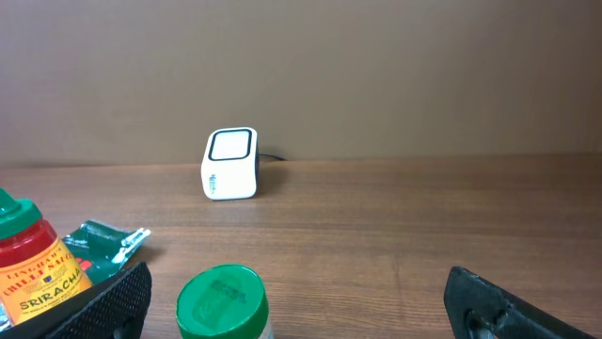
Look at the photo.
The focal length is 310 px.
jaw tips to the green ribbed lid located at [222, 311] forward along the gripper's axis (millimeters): 78
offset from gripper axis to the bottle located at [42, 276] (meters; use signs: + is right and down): (-0.192, 0.097)
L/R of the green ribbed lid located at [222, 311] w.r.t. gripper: left
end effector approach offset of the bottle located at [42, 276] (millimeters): 99
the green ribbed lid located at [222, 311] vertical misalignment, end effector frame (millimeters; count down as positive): 106
